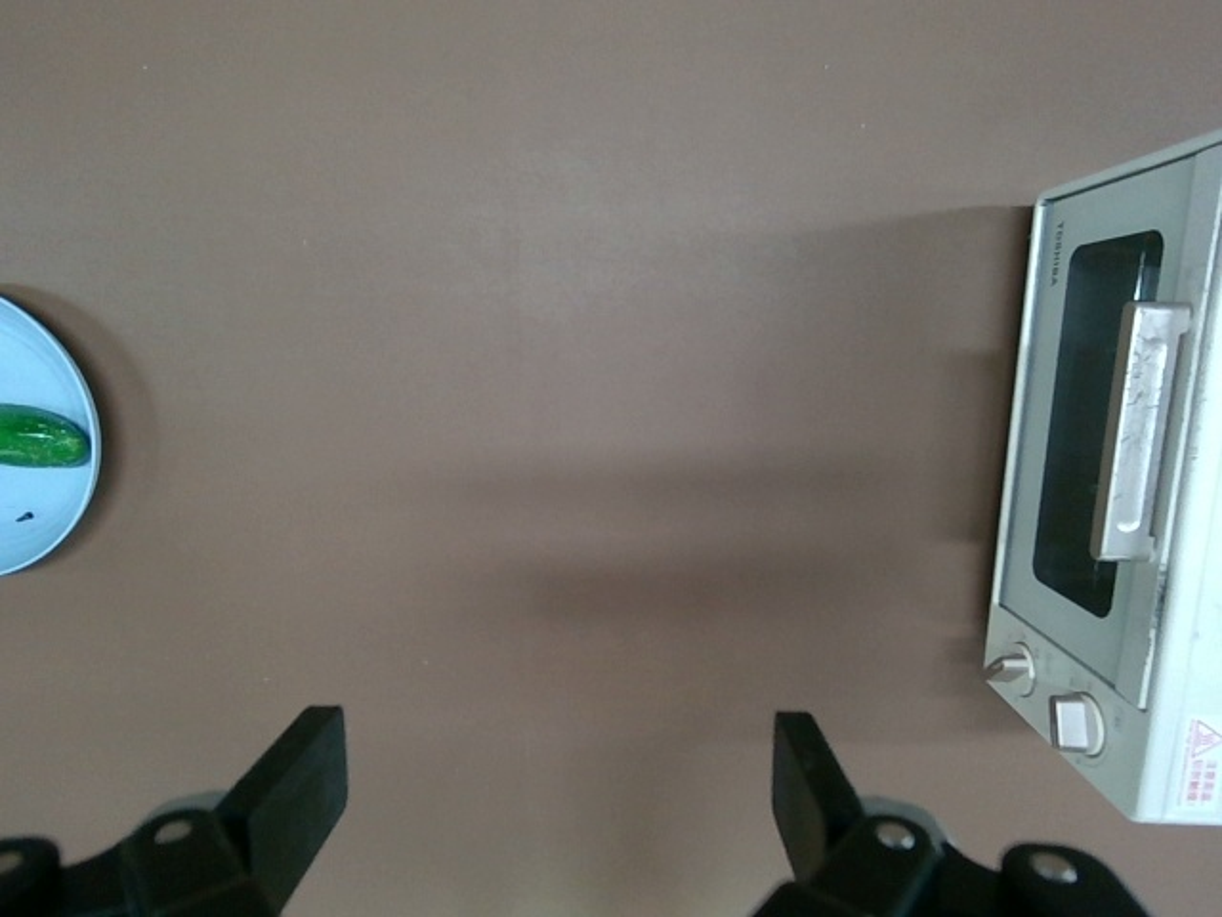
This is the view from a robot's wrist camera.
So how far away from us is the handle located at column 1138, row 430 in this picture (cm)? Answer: 37.4 cm
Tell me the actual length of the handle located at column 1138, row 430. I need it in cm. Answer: 13.3 cm
